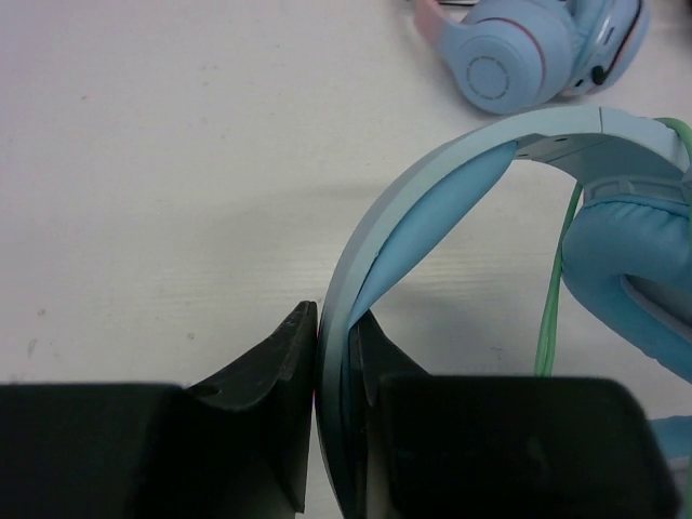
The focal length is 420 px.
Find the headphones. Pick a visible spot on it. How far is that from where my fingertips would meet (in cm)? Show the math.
Where the fingertips would meet: at (332, 311), depth ≈ 14.9 cm
Headphones: at (515, 53), depth ≈ 27.2 cm
Ahead = object depth - fingertip depth = 27.2 - 14.9 = 12.3 cm
Right of the fingertips ≈ 11.4 cm
Down from the fingertips ≈ -15.4 cm
Distance = √(ahead² + right² + down²) = √(12.3² + 11.4² + (-15.4)²) = 22.8 cm
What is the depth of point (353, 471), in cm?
11.7
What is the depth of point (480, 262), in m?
0.306
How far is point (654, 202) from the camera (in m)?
0.142
